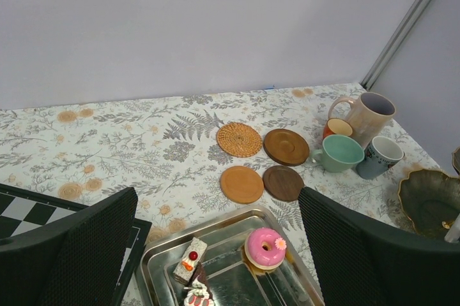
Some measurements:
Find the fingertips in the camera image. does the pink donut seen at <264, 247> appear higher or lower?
lower
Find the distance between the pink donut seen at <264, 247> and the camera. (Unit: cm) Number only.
47.2
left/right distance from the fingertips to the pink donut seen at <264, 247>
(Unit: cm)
right 7.4
